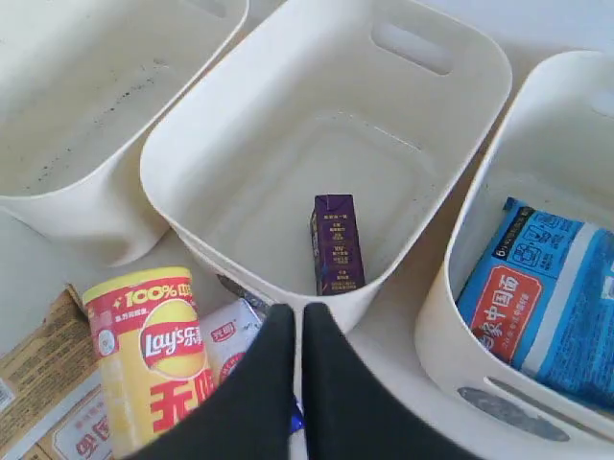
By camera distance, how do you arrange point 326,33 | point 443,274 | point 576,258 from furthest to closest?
1. point 326,33
2. point 576,258
3. point 443,274

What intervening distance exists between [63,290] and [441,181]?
348 millimetres

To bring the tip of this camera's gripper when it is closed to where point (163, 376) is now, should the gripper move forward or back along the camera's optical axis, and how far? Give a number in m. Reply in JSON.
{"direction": "forward", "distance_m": 0.166}

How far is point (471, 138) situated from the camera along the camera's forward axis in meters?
0.36

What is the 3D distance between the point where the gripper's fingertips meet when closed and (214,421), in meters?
0.05

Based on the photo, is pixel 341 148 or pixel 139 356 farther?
pixel 341 148

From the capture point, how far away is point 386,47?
415 mm

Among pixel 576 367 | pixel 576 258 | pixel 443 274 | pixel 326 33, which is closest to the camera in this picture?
pixel 443 274

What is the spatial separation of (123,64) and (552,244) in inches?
17.58

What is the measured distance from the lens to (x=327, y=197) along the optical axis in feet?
1.28

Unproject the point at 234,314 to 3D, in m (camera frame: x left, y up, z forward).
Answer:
(0.053, -0.078, 0.351)

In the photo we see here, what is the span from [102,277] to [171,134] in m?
0.17

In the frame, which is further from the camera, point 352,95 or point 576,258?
point 352,95

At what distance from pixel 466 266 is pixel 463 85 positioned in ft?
0.49

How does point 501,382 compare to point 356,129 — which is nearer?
point 501,382

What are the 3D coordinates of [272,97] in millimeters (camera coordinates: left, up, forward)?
(28, 96, 404)

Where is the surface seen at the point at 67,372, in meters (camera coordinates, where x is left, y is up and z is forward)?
(0.168, -0.115, 0.336)

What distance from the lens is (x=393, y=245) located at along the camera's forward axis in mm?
413

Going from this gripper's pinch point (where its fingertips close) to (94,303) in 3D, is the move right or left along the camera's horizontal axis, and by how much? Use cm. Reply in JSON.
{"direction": "left", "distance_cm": 13.6}

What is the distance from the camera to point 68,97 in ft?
1.55

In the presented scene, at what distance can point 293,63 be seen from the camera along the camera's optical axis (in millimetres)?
402

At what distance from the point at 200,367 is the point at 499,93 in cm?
27.3

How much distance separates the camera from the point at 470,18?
0.36 m

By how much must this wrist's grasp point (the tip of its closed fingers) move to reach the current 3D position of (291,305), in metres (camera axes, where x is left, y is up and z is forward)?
(0.008, -0.022, 0.147)

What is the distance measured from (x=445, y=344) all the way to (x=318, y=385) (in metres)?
0.23

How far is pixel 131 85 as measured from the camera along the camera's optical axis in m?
0.52

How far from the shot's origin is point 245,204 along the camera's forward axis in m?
0.44
